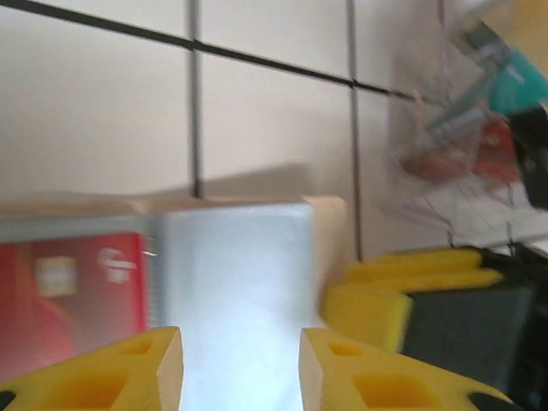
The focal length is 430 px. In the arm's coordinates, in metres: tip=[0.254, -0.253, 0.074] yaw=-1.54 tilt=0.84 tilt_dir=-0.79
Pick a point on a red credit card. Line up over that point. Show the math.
Red credit card: at (44, 303)
Where the gripper would land: (135, 309)
Offset right in the picture ≈ -0.028 m
Offset up in the picture ≈ 0.005 m
Picture right, in the arm's axes = (cos(yaw), sin(yaw)) = (cos(-1.54), sin(-1.54)) = (0.031, -1.000)
Picture up, in the arm's axes = (-sin(yaw), cos(yaw)) = (1.000, 0.031)
Move = offset right * picture right + offset up * picture up = -0.028 * (0.031, -1.000) + 0.005 * (1.000, 0.031) = (0.004, 0.028) m
New position = tip + move = (0.254, -0.253) + (0.004, 0.028) = (0.258, -0.225) m
Length of the move = sqrt(0.004^2 + 0.028^2) = 0.028 m
Lined up before moving (within 0.02 m)? 0.028 >= 0.02, so no
